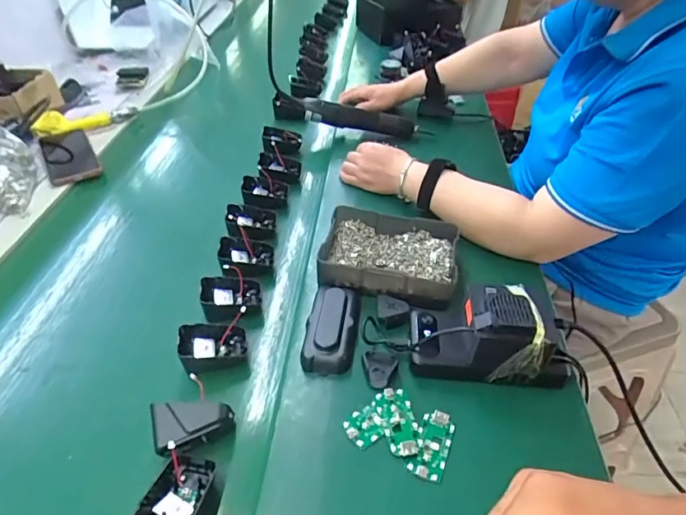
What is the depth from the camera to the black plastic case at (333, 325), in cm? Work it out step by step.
Edge pixels: (338, 287), (322, 375)
Real span across the view: about 9.5 cm
Span in pixels = sqrt((338 - 322)^2 + (375 - 287)^2) = 89 px
Focal length: about 470 px
Depth = focal length * real span / span in pixels = 470 * 9.5 / 89 = 50.2 cm
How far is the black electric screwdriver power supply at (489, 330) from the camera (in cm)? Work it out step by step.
Edge pixels: (410, 336), (561, 336)
Real span across the view: about 15.0 cm
Span in pixels = 561 - 410 = 151 px
Depth = focal length * real span / span in pixels = 470 * 15.0 / 151 = 46.7 cm
